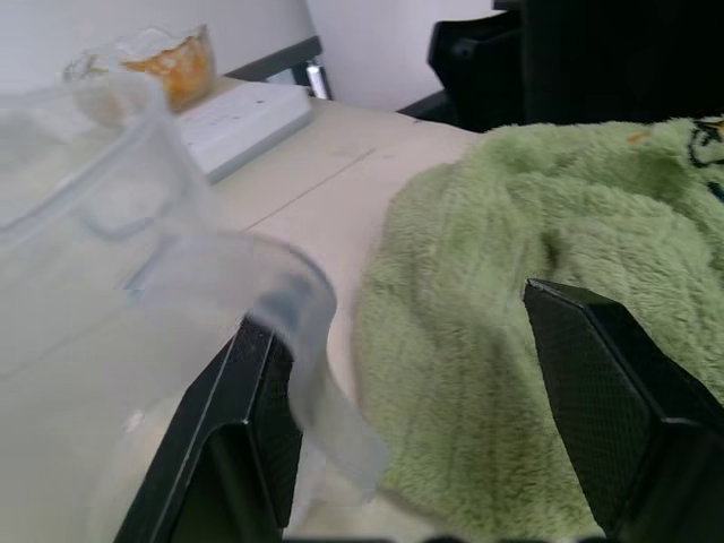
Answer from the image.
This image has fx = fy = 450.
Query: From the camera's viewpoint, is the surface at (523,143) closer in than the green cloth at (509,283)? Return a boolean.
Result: False
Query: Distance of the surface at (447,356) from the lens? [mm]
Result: Depth: 121 mm.
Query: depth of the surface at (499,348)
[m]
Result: I'd estimate 0.113 m.
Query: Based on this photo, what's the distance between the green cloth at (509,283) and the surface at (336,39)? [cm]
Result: About 80.6 cm, straight-line.
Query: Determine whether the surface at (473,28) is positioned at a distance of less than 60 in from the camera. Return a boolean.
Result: True
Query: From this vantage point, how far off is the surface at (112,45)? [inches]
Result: It's roughly 20.0 in from the lens.
